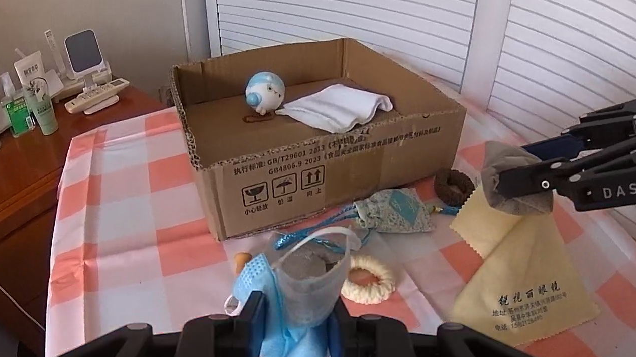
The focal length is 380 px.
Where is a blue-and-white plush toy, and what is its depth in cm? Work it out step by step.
Pixel: (263, 91)
Edges: (250, 77), (280, 106)
Apparent span = sqrt((280 - 250)^2 + (106 - 77)^2) = 42 px
True span: about 4.8 cm
Distance = focal length * true span / apparent span = 380 * 4.8 / 42 = 43.4 cm
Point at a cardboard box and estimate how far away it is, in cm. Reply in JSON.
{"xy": [324, 176], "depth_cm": 29.7}
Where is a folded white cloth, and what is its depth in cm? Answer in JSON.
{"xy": [340, 106], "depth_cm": 42.5}
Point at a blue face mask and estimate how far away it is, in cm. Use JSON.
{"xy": [281, 309], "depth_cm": 12.1}
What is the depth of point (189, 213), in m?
0.331
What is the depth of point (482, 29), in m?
0.446
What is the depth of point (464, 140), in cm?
41.2
